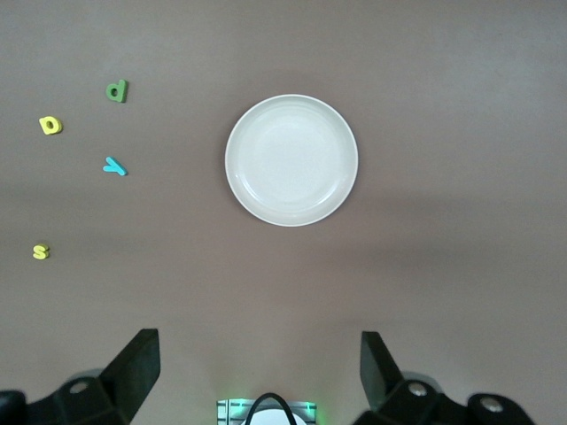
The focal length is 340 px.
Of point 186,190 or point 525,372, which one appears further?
point 525,372

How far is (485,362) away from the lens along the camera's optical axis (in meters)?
0.65

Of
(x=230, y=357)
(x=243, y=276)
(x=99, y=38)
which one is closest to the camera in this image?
(x=99, y=38)

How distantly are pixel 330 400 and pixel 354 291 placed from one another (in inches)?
9.55

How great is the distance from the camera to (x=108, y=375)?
0.11m

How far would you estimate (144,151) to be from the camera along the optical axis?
530 mm

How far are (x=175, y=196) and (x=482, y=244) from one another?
0.52 meters

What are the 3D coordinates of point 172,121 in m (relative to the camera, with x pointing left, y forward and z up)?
(0.172, 0.517, 0.140)

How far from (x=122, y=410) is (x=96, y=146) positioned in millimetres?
504

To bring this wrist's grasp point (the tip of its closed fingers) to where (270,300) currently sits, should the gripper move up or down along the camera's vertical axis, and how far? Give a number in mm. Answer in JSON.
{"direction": "down", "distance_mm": 93}

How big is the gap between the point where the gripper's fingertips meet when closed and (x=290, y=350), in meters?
0.51

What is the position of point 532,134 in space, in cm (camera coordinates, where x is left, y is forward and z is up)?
(-38.5, 52.9, 12.4)

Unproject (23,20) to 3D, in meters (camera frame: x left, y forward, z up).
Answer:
(0.366, 0.476, 0.270)

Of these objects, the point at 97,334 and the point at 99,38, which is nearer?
the point at 99,38

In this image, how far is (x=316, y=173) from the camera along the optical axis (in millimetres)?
537

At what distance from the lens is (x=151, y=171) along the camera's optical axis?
21.19 inches

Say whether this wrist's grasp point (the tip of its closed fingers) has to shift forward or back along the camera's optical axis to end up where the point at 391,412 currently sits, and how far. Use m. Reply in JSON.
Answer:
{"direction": "back", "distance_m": 0.071}

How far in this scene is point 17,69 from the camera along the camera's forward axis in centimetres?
49.3

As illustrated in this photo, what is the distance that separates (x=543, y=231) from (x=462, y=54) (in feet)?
1.07

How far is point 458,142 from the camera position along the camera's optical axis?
53.0 centimetres

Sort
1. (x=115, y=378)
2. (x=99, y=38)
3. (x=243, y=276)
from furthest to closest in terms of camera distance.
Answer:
(x=243, y=276) → (x=99, y=38) → (x=115, y=378)

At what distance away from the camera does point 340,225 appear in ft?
1.86

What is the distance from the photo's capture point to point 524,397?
2.188 feet

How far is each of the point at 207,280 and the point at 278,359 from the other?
0.20m

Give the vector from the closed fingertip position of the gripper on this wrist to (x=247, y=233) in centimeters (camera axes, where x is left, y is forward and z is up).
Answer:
(5.2, 40.6, 2.8)

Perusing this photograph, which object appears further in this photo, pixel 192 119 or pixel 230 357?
pixel 230 357

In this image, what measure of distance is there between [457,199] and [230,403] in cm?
56.6
